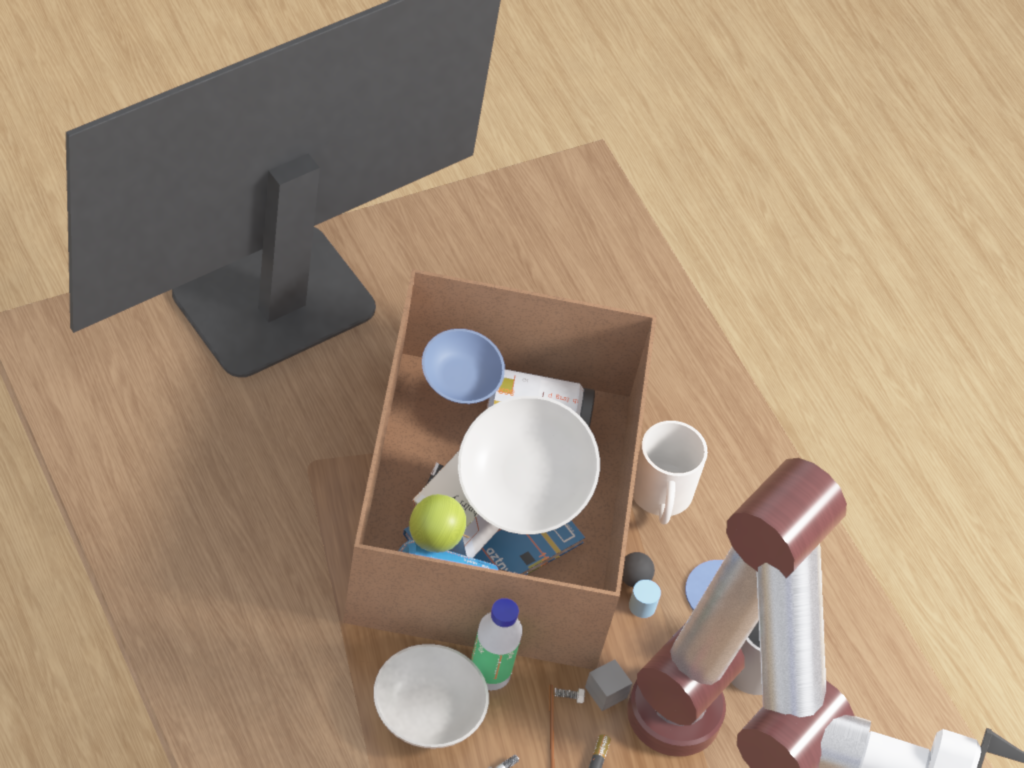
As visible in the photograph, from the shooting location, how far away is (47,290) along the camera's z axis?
4256 mm

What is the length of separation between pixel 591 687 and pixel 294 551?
388 mm

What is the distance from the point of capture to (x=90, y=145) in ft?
8.864

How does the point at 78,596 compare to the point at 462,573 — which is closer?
the point at 462,573

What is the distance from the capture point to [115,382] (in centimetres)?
307.7

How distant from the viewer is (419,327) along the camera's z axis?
3.104 metres

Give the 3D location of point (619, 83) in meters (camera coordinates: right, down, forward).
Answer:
(0.201, -0.562, 4.699)

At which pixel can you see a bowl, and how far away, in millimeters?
(431, 696), 2877 millimeters

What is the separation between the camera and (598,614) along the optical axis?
2.829 metres

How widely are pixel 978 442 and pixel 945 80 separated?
0.840 meters

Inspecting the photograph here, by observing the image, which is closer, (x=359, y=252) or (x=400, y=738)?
(x=400, y=738)

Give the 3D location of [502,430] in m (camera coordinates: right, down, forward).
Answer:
(-0.011, 0.054, 2.922)

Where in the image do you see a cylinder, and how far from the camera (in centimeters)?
[644,598], 295.5 centimeters

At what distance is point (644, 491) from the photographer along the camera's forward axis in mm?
3043

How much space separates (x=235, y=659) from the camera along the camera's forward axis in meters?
2.878

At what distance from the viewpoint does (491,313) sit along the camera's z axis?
3062 millimetres

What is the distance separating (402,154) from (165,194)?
1.171 ft

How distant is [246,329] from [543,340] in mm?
373

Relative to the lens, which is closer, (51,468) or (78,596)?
(51,468)
